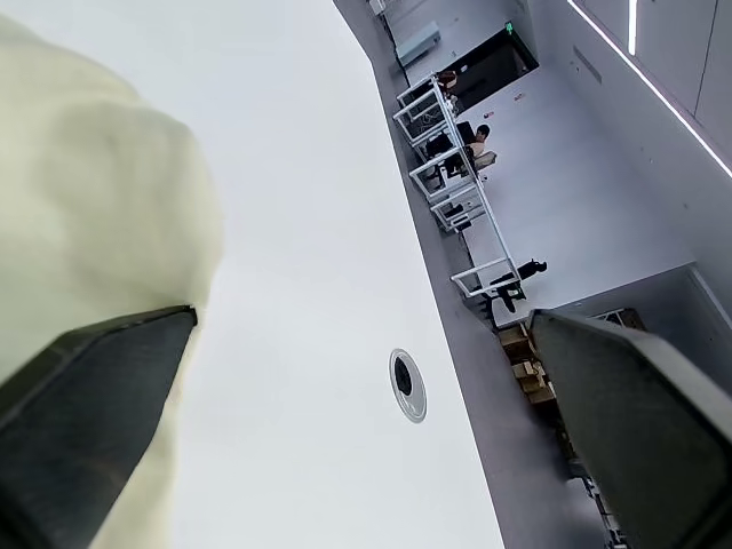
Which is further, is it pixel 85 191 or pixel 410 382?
pixel 410 382

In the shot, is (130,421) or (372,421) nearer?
(130,421)

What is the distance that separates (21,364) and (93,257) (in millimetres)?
34

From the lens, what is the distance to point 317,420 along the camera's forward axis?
0.577ft

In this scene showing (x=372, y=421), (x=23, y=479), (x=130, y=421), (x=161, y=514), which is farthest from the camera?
(x=372, y=421)

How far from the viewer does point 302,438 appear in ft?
0.534

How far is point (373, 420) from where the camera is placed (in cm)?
22.0

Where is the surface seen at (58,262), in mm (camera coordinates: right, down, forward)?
(-81, -8, 92)

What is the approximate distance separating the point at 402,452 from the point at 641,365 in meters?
0.200

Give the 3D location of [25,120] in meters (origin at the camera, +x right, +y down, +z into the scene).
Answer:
(-0.097, -0.050, 0.097)

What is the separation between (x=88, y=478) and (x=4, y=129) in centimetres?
9.8

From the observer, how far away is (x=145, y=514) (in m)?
0.090

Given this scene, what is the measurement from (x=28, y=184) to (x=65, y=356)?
0.070 m

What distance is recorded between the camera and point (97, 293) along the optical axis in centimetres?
9.7

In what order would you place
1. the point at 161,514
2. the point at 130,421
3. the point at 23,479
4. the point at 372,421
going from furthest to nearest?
the point at 372,421
the point at 161,514
the point at 130,421
the point at 23,479

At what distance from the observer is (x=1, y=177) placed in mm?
87

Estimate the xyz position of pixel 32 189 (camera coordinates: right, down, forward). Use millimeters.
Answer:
(-90, -28, 93)

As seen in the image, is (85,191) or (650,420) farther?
(85,191)

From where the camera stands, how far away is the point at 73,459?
53 mm

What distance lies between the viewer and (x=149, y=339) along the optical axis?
7.6 centimetres

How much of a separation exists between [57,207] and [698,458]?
0.149 meters

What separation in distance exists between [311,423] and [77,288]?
11.4cm

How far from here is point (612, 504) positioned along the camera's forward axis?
0.211 feet
